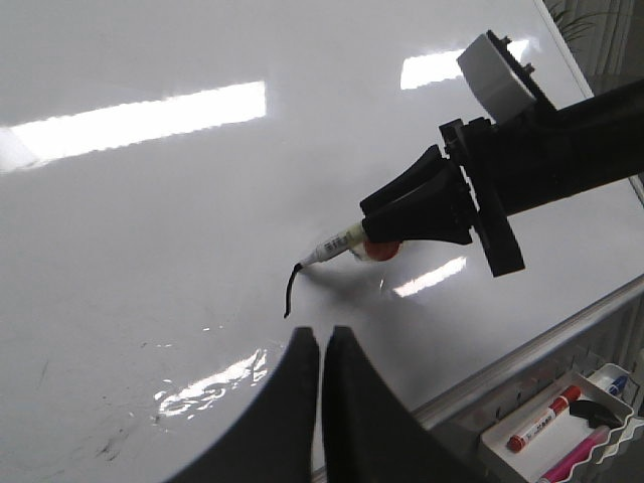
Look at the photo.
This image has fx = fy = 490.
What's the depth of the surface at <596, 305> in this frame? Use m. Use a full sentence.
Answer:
The estimated depth of the surface at <596, 305> from the camera is 0.540 m.
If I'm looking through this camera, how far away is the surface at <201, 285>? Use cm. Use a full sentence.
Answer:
From the viewpoint of this photo, the surface at <201, 285> is 34.6 cm away.
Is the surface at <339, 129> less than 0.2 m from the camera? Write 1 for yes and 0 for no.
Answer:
0
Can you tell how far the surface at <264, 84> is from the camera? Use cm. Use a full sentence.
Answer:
The z-distance from the camera to the surface at <264, 84> is 42.9 cm.
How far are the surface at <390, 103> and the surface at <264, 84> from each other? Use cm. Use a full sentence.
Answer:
As the crow flies, the surface at <390, 103> to the surface at <264, 84> is 13.5 cm.
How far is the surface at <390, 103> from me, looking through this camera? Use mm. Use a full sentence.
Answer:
The surface at <390, 103> has a depth from the camera of 493 mm.
